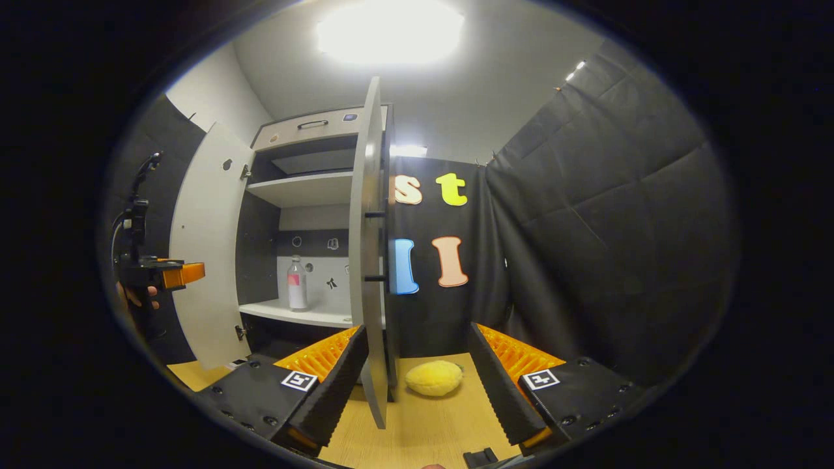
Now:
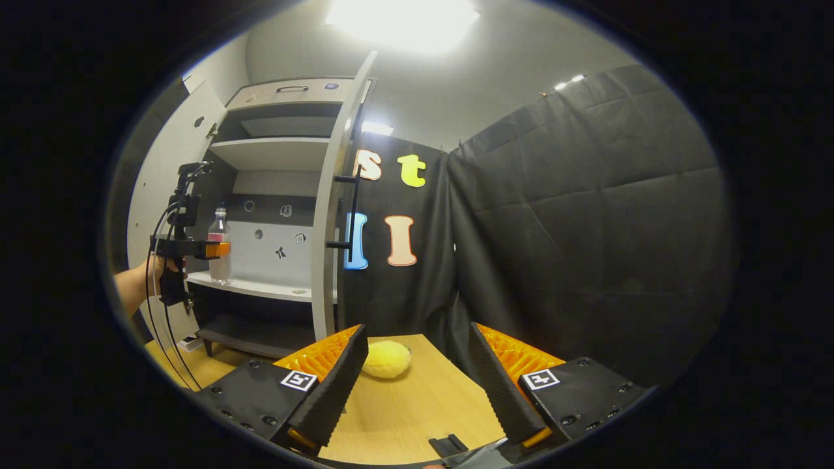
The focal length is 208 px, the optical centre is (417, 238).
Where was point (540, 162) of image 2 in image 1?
[574, 161]
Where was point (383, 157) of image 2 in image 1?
[421, 180]
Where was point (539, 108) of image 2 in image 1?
[559, 104]
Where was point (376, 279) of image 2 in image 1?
[428, 302]
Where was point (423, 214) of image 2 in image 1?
[470, 232]
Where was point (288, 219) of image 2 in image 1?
[335, 251]
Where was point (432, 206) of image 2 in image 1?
[478, 222]
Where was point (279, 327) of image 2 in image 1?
hidden
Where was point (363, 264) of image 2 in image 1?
[414, 288]
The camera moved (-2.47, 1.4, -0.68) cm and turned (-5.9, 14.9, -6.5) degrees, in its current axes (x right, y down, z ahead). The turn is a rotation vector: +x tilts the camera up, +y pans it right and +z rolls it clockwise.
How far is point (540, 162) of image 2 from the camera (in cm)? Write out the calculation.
Match in image 1: (574, 161)
Lens distortion: too large to triangulate
Depth by eye ≈ 66.5 cm
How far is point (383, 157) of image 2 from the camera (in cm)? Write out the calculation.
Match in image 1: (421, 180)
Lens distortion: too large to triangulate
Depth by eye ≈ 107.1 cm
